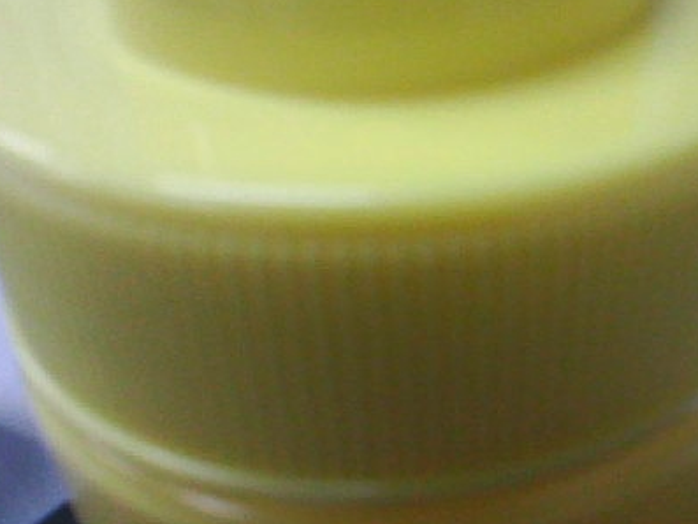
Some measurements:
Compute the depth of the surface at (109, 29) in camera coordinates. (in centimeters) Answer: about 7.9 centimeters
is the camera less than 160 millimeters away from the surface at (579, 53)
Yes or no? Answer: yes
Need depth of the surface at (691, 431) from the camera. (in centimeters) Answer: about 6.3 centimeters
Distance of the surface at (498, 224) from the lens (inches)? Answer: about 1.9 inches
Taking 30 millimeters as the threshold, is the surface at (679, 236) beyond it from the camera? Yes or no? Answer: yes
